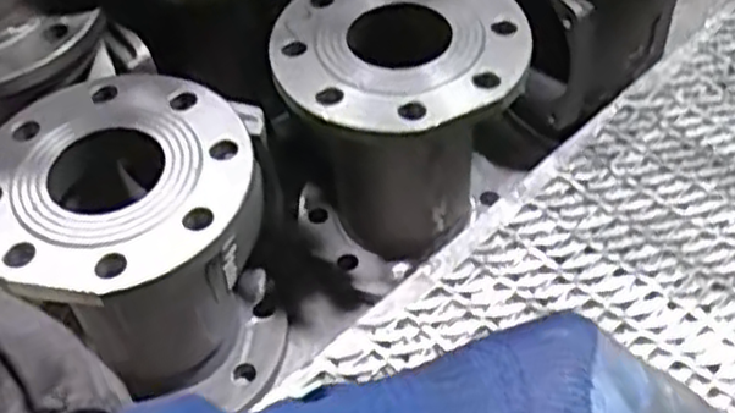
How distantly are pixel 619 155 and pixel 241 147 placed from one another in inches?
10.04

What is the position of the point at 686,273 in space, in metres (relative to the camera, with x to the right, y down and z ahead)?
(0.195, 0.040, 0.550)

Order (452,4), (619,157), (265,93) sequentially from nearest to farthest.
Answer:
(619,157) → (452,4) → (265,93)

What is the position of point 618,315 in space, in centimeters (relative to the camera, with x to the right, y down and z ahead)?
(15.0, 6.5, 53.8)

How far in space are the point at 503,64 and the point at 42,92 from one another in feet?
1.108

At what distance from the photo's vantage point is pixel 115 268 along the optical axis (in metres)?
0.555

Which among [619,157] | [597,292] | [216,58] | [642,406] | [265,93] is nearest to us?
[642,406]

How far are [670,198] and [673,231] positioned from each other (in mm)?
25

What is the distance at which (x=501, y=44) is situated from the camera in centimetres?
64.1

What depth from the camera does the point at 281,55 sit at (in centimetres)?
65.2

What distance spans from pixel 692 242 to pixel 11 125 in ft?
1.515

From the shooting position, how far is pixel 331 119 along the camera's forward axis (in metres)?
0.615

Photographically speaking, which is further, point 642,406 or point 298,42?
point 298,42

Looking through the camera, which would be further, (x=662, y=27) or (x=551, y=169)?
(x=662, y=27)

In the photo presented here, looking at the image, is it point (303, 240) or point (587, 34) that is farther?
point (303, 240)

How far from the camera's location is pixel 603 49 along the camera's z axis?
0.759 metres

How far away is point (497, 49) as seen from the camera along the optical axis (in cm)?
64.0

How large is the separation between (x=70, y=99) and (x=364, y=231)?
27.1 centimetres

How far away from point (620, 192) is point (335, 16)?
248mm

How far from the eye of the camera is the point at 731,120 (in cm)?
61.6

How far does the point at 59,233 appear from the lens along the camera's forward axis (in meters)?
0.572

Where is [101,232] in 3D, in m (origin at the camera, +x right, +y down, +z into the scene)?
(-0.171, 0.017, 0.570)

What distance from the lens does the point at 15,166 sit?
1.983 feet
